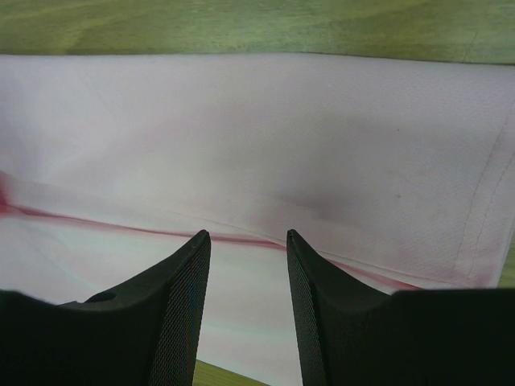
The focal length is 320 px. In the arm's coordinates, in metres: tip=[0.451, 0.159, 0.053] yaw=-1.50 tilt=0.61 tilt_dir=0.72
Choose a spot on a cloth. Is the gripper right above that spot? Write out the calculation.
Cloth: pixel (381, 157)
Spot straight below the gripper: (273, 206)
Error right in the picture ≈ 0.055 m
Error up in the picture ≈ 0.034 m
Picture right, in the arm's axes = (cos(yaw), sin(yaw)) = (cos(-1.50), sin(-1.50)) = (0.071, -0.997)
Picture up, in the arm's axes = (-sin(yaw), cos(yaw)) = (0.997, 0.071)
Move = error right * picture right + error up * picture up = 0.055 * (0.071, -0.997) + 0.034 * (0.997, 0.071) = (0.038, -0.052) m
Goal = tip + move = (0.451, 0.159) + (0.038, -0.052) = (0.489, 0.107) m
Length of the move = sqrt(0.038^2 + (-0.052)^2) = 0.064 m
Lined up (within 0.02 m)? 0.064 >= 0.02, so no
